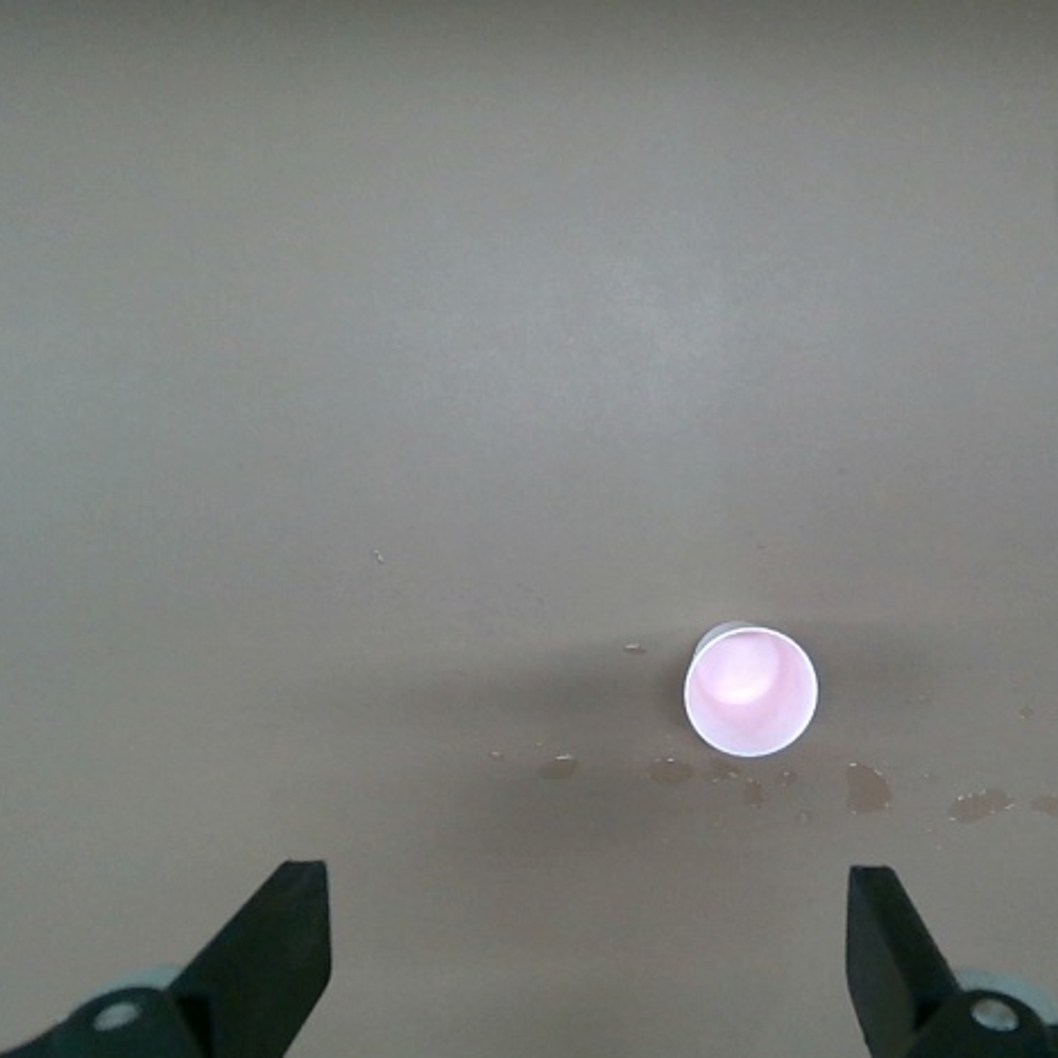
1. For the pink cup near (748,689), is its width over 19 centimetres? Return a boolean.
False
